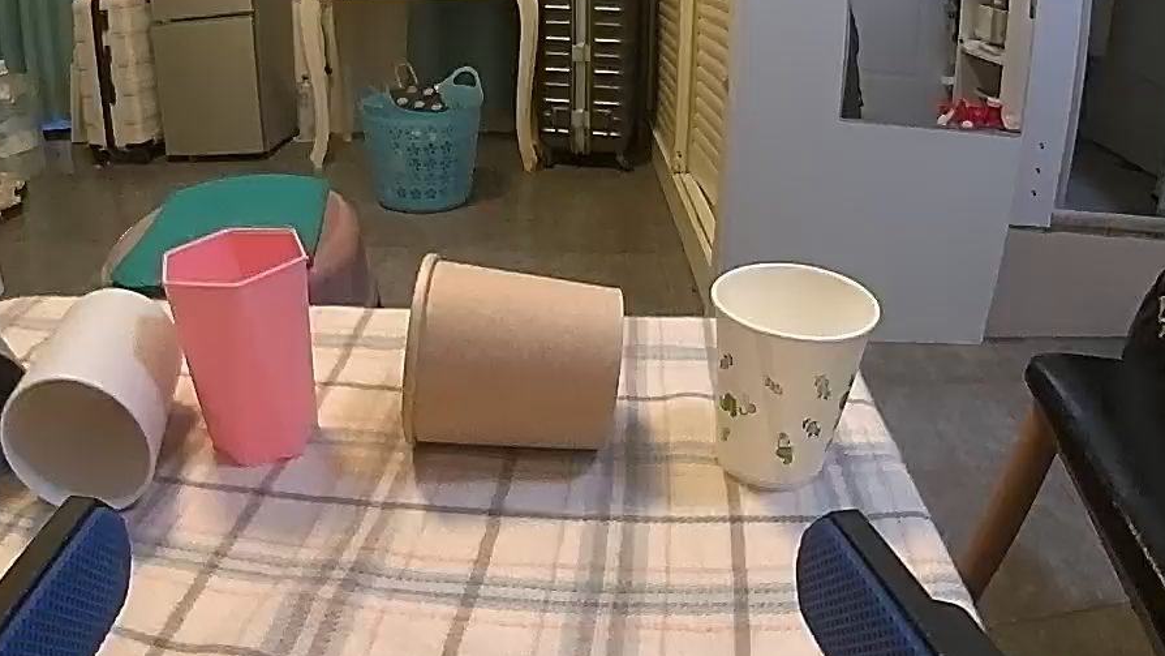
For a person facing the camera, which one is on their right, the white cup near [761, 390] or the pink hexagonal cup near [254, 420]? Answer: The pink hexagonal cup.
Which border of the image, left or right, is farther from the teal cushion near [240, 202]? Answer: Right.
If the pink hexagonal cup near [254, 420] stays put and the tan cup near [507, 361] is nudged sideways toward it, is the tan cup near [507, 361] nudged right or left? Answer: Left.
Suppose a tracker confused the two and placed the tan cup near [507, 361] at the white cup near [761, 390]'s location. In the image, is its error toward the right or left? Answer: Right.
